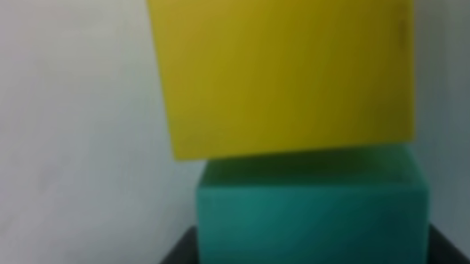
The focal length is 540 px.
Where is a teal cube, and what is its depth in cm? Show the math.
Pixel: (311, 247)
Opposite edges: (197, 238), (427, 238)
Size in pixels = 427 - 197 = 230 px
Physical size ≈ 4.6 cm
Distance = focal length × physical size / size in pixels = 540 × 4.6 / 230 = 10.8 cm
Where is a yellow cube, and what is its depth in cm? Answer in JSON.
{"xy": [280, 26], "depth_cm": 9.4}
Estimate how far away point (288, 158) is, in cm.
11.4
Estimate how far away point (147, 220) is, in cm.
13.9
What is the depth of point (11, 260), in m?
0.141
